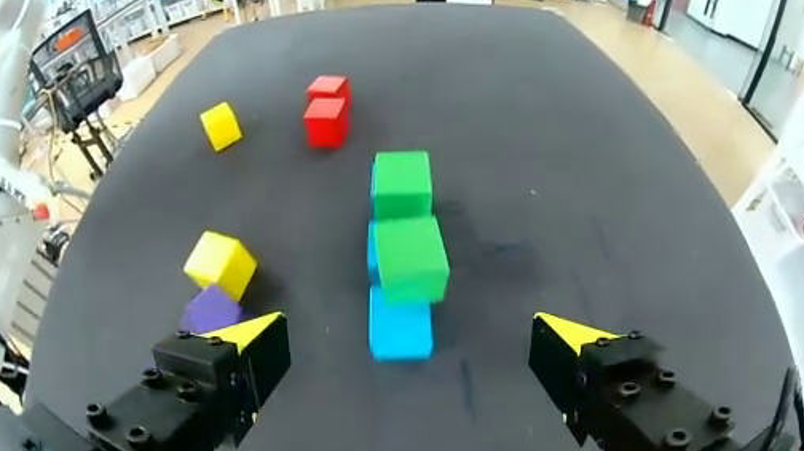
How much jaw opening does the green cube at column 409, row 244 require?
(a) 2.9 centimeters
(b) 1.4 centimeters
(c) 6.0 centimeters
(a)
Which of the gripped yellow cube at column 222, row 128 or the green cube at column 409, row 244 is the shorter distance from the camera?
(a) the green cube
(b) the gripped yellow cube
(a)
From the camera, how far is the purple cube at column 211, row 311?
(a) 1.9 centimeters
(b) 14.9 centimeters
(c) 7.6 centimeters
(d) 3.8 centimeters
(b)
